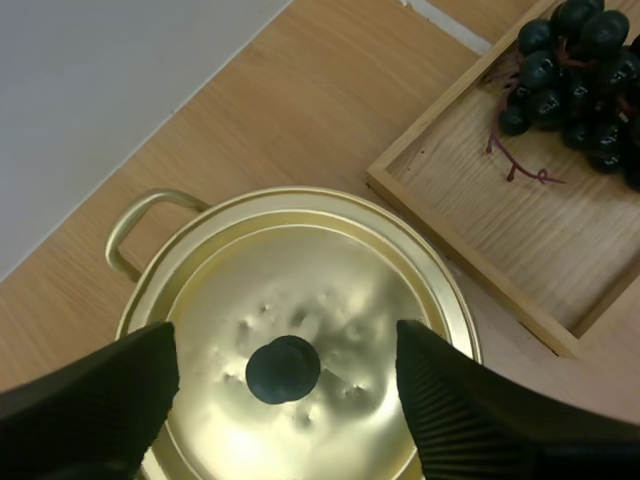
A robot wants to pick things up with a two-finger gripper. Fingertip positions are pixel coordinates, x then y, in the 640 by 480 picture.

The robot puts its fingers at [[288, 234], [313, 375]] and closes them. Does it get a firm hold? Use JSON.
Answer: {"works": false, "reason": "finger_hits_object"}

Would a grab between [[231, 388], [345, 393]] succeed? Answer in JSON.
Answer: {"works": true}

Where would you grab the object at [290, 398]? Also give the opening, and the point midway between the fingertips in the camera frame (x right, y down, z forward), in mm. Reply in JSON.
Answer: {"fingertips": [[273, 318], [309, 419]], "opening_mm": 51, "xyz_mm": [-18, 63, 192]}

